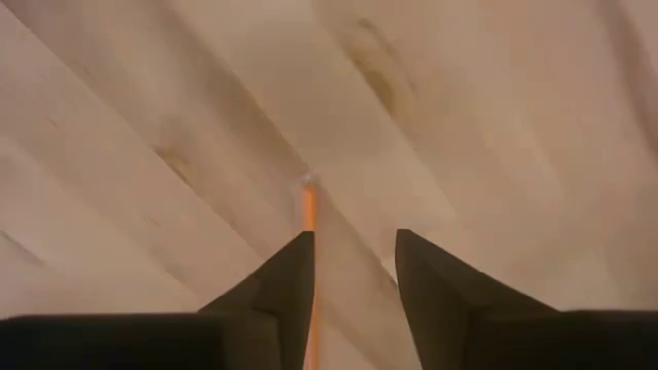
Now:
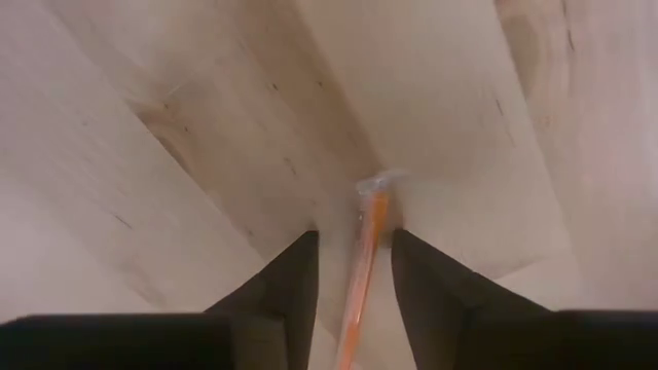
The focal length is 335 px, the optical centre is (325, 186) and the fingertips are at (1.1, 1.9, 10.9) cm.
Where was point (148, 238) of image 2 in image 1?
[170, 233]
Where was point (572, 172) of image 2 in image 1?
[438, 160]
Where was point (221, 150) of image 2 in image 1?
[208, 171]
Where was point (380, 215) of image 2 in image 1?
[313, 202]
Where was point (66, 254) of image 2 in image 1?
[119, 247]
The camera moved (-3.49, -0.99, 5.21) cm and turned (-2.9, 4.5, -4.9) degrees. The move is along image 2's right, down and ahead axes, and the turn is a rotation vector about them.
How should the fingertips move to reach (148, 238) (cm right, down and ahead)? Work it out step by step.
Match in image 1: (170, 233)
Lens distortion: small
Corrected for the turn = (170, 233) rotated by (2.9, -4.5, 4.9) degrees = (135, 202)
Parallax in y = 202 - 238 = -36 px
Pixels from centre = 202 - 186 = 16 px
Depth = (focal length · move down - pixels from centre · move ahead) / parallax = (335 · (-0.99) - 16 · 5.21) / (-36) = (-331.65 - 83.36) / (-36) = -415.01 / (-36) = 11.5 cm
Right of the camera = (x - centre x) · depth / focal length = (148 - 325) · 11.5 / 335 = -6.1 cm
Down from the camera = (y - centre y) · depth / focal length = (238 - 186) · 11.5 / 335 = 1.8 cm
From the fingertips = (right, down, depth) - fingertips = (-6.1, 1.8, 11.5) - (1.1, 1.9, 10.9) = (-7.2, -0.1, 0.6) cm
Would closing now pinch that exact spot? no
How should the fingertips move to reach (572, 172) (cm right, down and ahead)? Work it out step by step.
Match in image 1: (438, 160)
Lens distortion: small
Corrected for the turn = (438, 160) rotated by (2.9, -4.5, 4.9) degrees = (412, 152)
Parallax in x = 412 - 572 = -160 px
Pixels from centre = 412 - 325 = 87 px
Depth = (focal length · move right - pixels from centre · move ahead) / parallax = (335 · (-3.49) - 87 · 5.21) / (-160) = (-1169.15 - 453.27) / (-160) = -1622.42 / (-160) = 10.1 cm
Right of the camera = (x - centre x) · depth / focal length = (572 - 325) · 10.1 / 335 = 7.4 cm
Down from the camera = (y - centre y) · depth / focal length = (172 - 186) · 10.1 / 335 = -0.4 cm
From the fingertips = (right, down, depth) - fingertips = (7.4, -0.4, 10.1) - (1.1, 1.9, 10.9) = (6.3, -2.3, -0.8) cm
Would closing now pinch that exact spot? no
